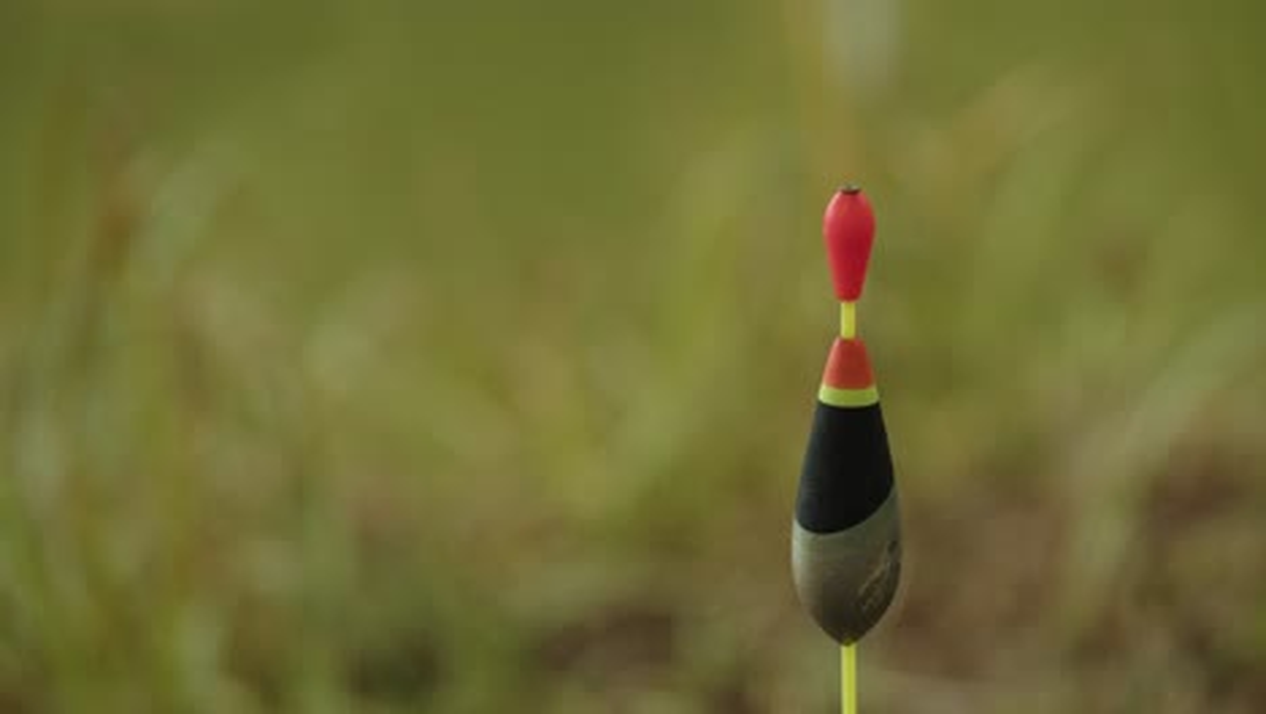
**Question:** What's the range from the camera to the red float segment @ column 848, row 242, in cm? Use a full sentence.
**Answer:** Along the camera's viewing axis, the red float segment @ column 848, row 242 is 33 cm out.

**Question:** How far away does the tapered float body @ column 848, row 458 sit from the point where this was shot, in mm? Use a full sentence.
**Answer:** In camera coordinates, the tapered float body @ column 848, row 458 has a depth of 342 mm.

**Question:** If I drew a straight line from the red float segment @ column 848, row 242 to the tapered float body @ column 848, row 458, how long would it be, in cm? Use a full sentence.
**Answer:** A straight line from the red float segment @ column 848, row 242 to the tapered float body @ column 848, row 458 would be 3 cm long.

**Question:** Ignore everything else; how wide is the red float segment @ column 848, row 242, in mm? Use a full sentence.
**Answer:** Measured across, the red float segment @ column 848, row 242 comes to 6 mm.

